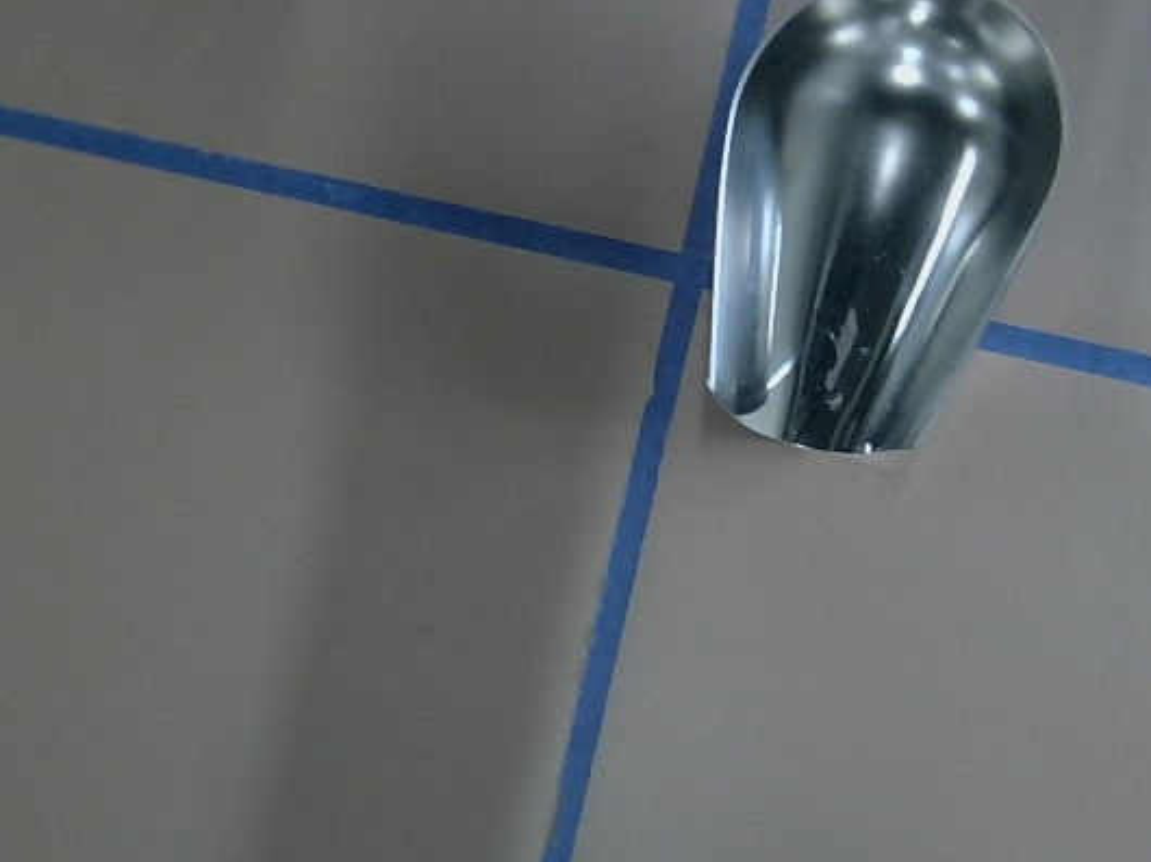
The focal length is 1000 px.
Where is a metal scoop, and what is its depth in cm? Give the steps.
Location: (893, 229)
Edge pixels: (723, 132), (1055, 171)
Size in the image = √((1055 − 723)² + (171 − 132)²) = 334 px
Physical size ≈ 9.7 cm
Depth = focal length × physical size / size in the image = 1000 × 9.7 / 334 = 29.0 cm
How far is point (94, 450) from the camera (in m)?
0.346
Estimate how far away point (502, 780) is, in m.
0.344
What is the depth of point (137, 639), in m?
0.347
